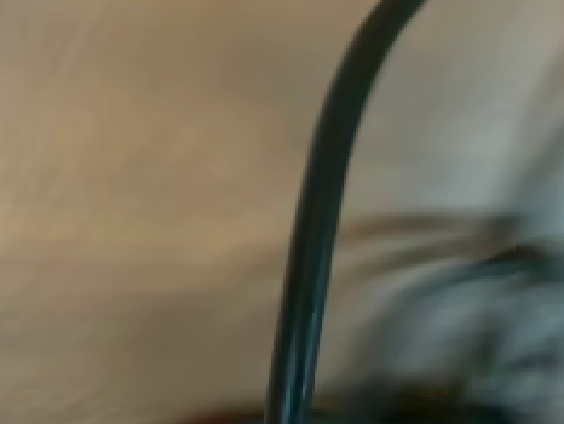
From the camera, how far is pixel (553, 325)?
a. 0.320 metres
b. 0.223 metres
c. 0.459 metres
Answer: b
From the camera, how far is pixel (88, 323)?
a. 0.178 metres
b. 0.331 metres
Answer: a
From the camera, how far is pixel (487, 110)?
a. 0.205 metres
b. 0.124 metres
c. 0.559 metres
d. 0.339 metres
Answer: a
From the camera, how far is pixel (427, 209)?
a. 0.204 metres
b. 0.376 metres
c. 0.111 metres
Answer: a
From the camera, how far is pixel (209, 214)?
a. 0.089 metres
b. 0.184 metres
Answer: b
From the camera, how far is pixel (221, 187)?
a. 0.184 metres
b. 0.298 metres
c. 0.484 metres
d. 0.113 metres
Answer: a
